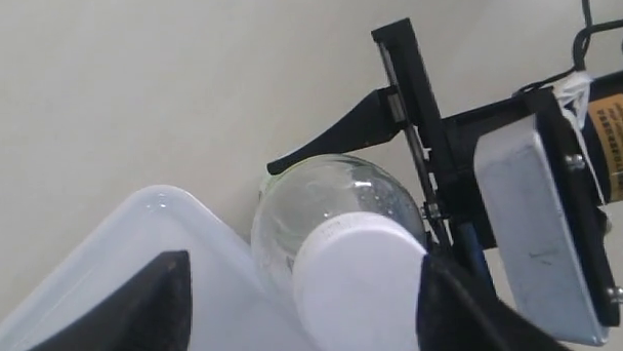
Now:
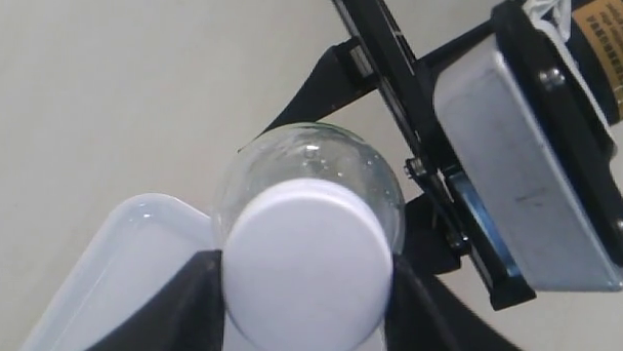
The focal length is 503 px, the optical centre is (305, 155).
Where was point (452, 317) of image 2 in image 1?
on the gripper
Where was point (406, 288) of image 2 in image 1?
on the gripper
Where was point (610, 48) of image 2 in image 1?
[612, 139]
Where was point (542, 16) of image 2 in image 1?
[565, 106]
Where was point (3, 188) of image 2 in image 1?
[27, 157]
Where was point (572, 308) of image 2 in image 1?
out of view
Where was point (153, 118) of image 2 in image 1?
[179, 117]
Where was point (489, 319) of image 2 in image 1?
out of view
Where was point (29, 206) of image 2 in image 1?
[49, 179]
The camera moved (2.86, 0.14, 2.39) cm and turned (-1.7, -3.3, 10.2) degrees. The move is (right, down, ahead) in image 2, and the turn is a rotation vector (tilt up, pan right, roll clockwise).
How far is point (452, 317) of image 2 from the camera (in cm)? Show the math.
Match in image 1: it moves with the camera, so can't triangulate
Estimated depth ≈ 8.7 cm
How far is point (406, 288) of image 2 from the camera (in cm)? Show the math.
Match in image 1: it moves with the camera, so can't triangulate
Estimated depth ≈ 10.3 cm
